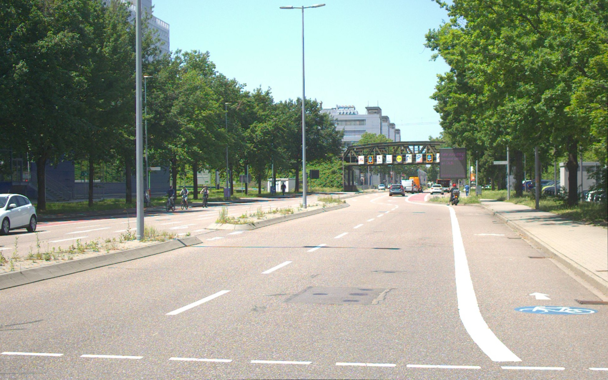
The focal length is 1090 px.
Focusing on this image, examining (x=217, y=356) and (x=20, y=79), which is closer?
(x=217, y=356)

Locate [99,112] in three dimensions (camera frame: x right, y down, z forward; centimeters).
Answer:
(-1292, -466, 6933)

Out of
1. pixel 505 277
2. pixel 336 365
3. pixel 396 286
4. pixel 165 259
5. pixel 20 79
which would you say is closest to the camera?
pixel 336 365

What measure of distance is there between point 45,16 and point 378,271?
46550 mm

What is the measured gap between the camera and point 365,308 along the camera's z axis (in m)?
13.6

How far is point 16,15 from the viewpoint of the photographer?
60.1 metres

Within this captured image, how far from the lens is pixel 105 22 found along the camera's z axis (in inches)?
2821

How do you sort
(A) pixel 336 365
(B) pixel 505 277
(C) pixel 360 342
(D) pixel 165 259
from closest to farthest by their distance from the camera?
1. (A) pixel 336 365
2. (C) pixel 360 342
3. (B) pixel 505 277
4. (D) pixel 165 259

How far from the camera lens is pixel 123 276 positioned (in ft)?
57.3

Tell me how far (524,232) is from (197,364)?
26.5 metres

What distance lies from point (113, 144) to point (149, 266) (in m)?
59.7

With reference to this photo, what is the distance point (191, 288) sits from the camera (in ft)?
52.3

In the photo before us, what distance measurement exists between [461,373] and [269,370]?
1.56m

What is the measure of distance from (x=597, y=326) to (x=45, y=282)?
27.2 ft

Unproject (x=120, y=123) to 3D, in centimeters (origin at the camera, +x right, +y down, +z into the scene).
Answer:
(-1211, -415, 7246)

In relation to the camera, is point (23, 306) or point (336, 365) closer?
point (336, 365)

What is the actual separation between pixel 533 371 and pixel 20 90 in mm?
53505

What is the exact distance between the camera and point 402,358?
950 cm

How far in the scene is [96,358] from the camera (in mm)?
9274

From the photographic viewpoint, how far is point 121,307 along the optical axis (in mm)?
13194

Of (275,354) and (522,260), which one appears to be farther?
(522,260)

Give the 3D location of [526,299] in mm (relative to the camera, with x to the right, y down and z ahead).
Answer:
(3094, 1543, 14929)

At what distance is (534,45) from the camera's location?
3632 cm
